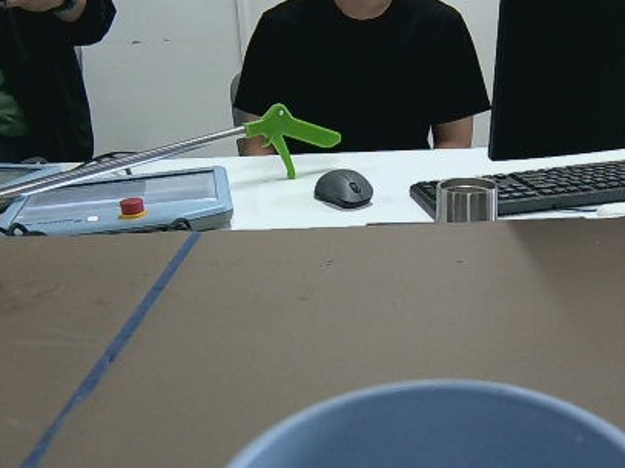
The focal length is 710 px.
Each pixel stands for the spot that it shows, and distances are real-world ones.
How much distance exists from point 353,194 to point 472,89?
603 millimetres

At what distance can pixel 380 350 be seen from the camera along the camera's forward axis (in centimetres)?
42.1

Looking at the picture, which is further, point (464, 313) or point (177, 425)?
point (464, 313)

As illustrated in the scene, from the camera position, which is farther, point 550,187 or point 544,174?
point 544,174

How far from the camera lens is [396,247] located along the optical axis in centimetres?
57.4

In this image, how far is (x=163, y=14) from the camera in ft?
8.063

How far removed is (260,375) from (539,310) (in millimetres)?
186

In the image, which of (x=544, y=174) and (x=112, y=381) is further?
(x=544, y=174)

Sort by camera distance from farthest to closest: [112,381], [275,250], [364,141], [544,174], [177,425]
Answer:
1. [364,141]
2. [544,174]
3. [275,250]
4. [112,381]
5. [177,425]

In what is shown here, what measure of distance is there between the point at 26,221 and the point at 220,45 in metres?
1.663

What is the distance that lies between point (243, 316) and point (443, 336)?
0.135m

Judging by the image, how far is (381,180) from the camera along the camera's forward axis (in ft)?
3.693

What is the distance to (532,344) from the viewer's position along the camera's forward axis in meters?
0.413

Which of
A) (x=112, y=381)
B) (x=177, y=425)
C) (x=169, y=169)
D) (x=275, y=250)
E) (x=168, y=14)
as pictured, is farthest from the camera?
(x=168, y=14)

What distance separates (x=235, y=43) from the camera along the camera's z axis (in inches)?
97.49

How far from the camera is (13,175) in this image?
1.156 meters

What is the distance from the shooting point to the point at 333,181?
3.397 ft

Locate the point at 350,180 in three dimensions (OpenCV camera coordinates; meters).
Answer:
(0.056, -0.078, 1.029)

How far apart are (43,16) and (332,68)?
0.680m

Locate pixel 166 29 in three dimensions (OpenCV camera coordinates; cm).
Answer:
(-49.2, -69.4, 247.3)

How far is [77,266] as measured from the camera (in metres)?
0.582

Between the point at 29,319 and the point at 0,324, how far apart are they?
1.8cm

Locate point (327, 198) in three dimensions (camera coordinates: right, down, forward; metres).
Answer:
(0.023, -0.051, 1.032)
